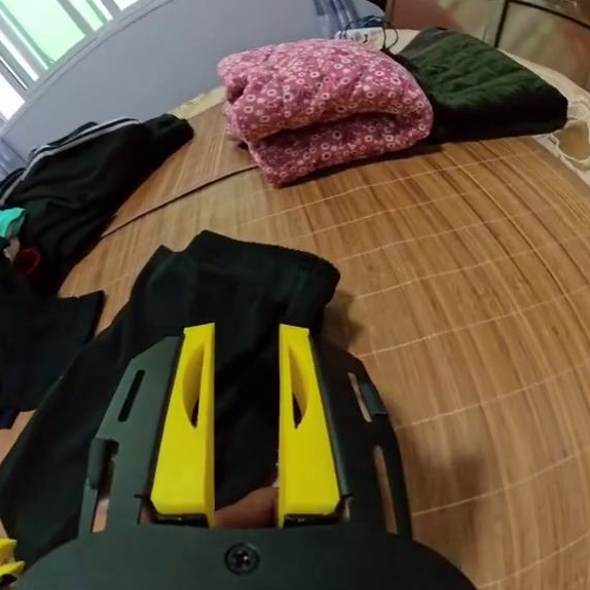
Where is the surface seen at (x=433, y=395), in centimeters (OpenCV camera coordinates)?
(11.6, 7.7, 21.3)

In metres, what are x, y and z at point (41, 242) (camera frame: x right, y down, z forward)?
(-0.558, -0.147, 0.481)

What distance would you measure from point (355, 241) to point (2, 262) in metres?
0.638

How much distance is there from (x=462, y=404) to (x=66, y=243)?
0.736 metres

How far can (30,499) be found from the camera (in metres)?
0.200

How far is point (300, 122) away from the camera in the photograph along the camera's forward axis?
1.172ft

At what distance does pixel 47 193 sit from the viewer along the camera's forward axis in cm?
50.7

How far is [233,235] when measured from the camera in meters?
0.399

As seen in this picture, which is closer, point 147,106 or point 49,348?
point 49,348

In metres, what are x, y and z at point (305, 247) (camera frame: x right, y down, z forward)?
(0.014, -0.058, 0.350)

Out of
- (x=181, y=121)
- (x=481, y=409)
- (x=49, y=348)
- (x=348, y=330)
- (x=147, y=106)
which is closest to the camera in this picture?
(x=481, y=409)

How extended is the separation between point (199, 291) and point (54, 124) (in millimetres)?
2234

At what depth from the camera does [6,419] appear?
31.4cm

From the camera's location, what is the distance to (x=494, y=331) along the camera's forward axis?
0.230 metres

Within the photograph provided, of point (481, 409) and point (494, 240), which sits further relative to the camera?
point (494, 240)

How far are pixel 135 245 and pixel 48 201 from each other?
304 mm

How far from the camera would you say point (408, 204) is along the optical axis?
35.3 centimetres

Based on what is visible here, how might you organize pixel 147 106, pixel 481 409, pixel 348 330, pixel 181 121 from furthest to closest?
pixel 147 106 > pixel 181 121 > pixel 348 330 > pixel 481 409

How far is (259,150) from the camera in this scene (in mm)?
411

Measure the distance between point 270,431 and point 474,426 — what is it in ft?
0.542

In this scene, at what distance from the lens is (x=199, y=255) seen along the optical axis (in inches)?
10.75

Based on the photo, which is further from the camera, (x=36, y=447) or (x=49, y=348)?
(x=49, y=348)

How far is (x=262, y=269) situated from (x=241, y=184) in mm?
292
